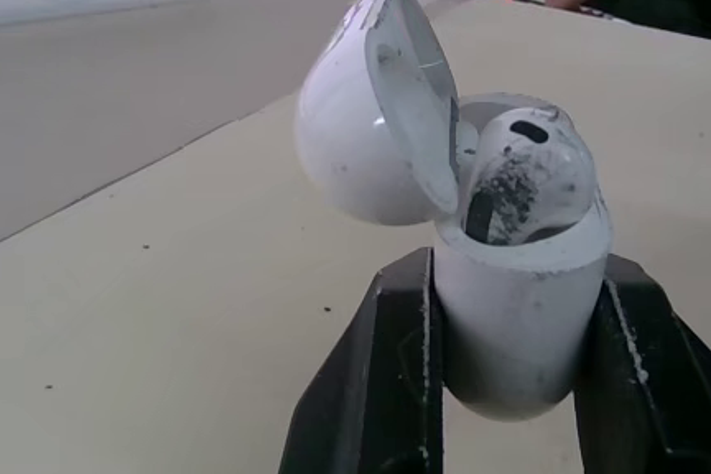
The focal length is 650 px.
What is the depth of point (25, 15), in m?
0.404
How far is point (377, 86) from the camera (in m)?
0.061
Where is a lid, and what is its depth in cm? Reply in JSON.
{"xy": [377, 116], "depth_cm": 5.9}
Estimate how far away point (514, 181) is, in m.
0.068
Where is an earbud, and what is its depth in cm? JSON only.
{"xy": [532, 190], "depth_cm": 6.8}
